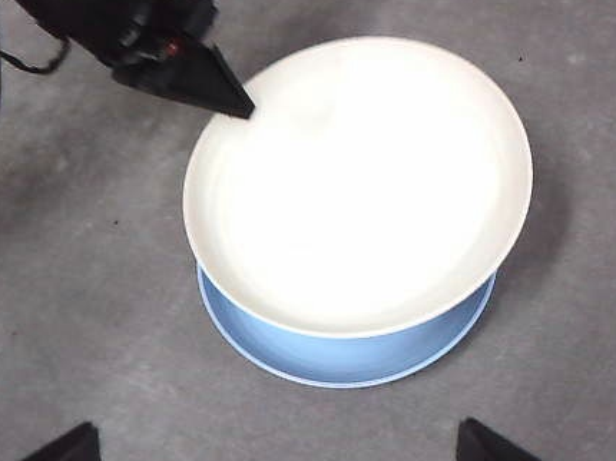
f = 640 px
Width-wise, the white plate at (x=360, y=181) comes in at 20 cm.
The depth of the blue plate at (x=344, y=352) is 42 cm.
The depth of the white plate at (x=360, y=181) is 42 cm.
